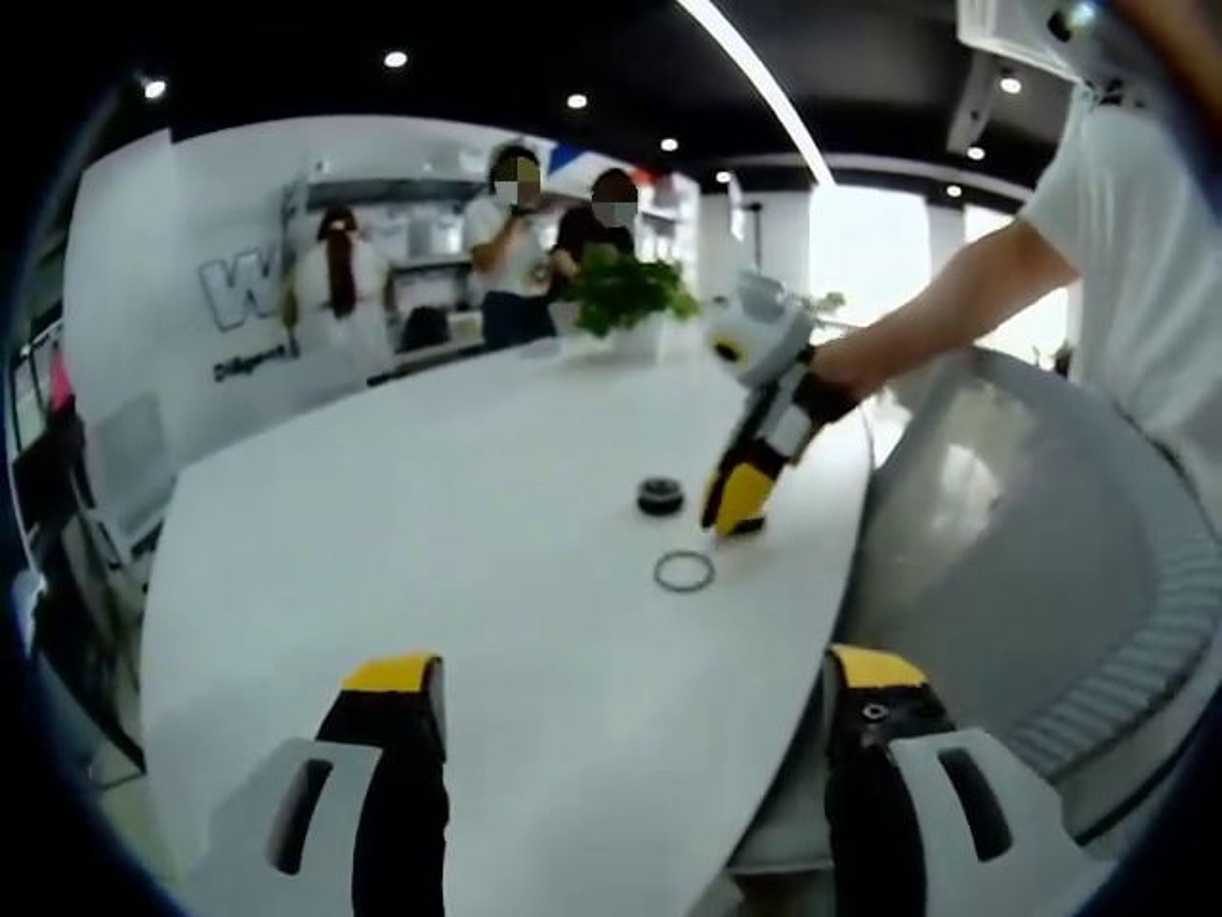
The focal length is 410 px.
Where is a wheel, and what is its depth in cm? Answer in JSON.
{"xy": [659, 497], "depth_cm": 35.7}
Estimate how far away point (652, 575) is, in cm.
28.9
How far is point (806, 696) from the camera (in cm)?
18.4
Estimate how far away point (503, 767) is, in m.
0.154
